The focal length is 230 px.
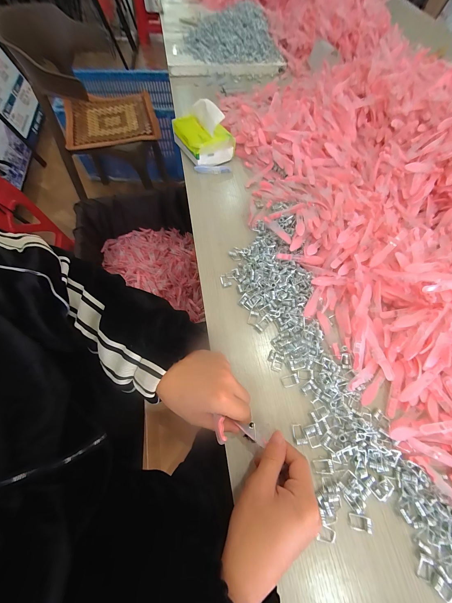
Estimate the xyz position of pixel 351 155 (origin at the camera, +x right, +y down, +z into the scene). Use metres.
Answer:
(0.248, -0.282, 0.467)

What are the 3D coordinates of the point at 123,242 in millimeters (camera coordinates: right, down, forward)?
(-479, -266, 1110)

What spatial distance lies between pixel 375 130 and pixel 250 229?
1.132 feet

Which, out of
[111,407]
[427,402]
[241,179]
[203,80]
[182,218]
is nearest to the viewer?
[427,402]

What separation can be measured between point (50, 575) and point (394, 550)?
34.8cm

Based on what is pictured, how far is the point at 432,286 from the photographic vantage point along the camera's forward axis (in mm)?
316

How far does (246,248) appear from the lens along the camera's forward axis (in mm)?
411

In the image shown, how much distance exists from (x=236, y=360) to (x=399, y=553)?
272 mm

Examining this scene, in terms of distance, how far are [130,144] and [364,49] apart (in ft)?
2.993

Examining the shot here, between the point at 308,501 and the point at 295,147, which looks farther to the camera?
the point at 295,147

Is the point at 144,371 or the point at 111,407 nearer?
the point at 144,371

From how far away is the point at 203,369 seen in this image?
24.7 centimetres

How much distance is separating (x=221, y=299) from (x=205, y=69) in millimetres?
756

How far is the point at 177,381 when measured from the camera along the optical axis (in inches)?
9.34

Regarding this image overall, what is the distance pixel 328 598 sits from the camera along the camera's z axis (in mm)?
205

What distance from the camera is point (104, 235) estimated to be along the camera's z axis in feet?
3.558

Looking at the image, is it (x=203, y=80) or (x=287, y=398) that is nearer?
(x=287, y=398)

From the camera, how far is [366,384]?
303mm

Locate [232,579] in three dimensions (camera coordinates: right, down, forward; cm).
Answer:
(0.6, 22.1, 16.5)

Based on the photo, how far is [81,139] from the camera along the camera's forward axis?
109.1 centimetres

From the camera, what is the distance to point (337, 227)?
1.293ft

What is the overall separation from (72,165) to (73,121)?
214 mm

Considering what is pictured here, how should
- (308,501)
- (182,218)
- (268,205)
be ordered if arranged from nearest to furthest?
(308,501) → (268,205) → (182,218)
